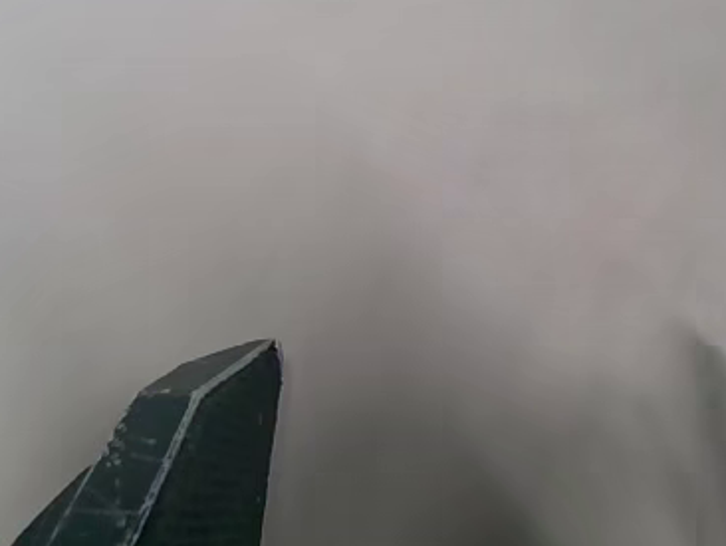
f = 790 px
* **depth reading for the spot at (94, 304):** 4.7 inches.
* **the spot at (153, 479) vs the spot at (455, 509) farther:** The spot at (455, 509).
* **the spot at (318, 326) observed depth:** 4.5 inches.
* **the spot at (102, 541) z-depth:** 2.4 inches.
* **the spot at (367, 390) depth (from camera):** 4.3 inches.
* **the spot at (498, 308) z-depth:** 4.5 inches.
